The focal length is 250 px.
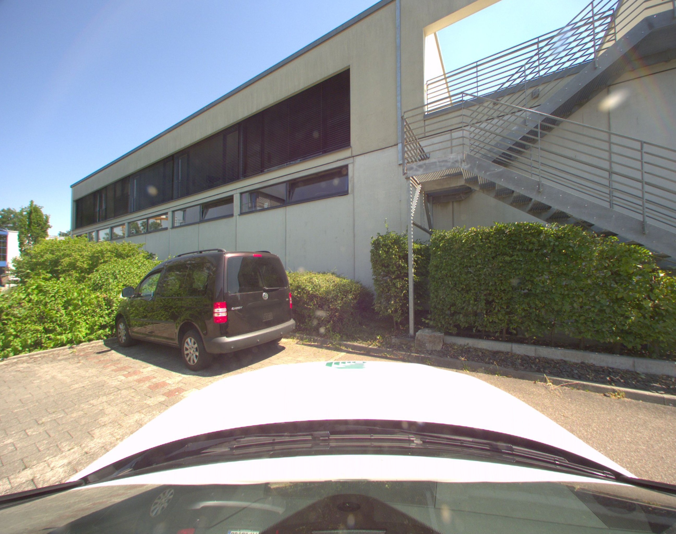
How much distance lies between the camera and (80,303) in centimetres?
562

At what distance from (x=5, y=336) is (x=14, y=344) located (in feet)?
1.04

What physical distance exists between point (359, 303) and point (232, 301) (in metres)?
3.24

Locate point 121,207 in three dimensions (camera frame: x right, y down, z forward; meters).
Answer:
(-15.26, -3.94, 17.46)

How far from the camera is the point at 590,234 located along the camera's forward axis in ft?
12.9

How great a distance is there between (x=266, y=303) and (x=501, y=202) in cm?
478

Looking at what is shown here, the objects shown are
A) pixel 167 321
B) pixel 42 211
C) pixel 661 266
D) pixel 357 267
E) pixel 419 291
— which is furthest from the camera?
pixel 42 211

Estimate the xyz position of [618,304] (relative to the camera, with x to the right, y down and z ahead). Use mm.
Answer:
(3981, 556, 3651)

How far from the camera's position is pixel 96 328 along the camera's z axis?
5.78 meters

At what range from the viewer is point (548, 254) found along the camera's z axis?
368 centimetres

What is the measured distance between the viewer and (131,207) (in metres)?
16.7

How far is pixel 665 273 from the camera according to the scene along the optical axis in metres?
3.81

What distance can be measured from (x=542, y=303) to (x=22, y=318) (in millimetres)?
9313

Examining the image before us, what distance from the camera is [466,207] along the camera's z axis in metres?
6.36

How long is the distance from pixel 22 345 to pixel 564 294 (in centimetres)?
926

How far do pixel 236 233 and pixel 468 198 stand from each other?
29.4ft

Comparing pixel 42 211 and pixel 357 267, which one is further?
pixel 42 211

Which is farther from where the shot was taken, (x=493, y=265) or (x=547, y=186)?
(x=547, y=186)

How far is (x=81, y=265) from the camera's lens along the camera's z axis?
34.8ft

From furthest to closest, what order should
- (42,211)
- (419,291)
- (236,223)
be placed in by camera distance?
1. (42,211)
2. (236,223)
3. (419,291)

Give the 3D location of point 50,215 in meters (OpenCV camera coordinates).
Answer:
(-28.31, -4.75, 24.49)

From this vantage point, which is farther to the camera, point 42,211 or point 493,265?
point 42,211

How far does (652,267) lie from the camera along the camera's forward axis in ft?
12.7
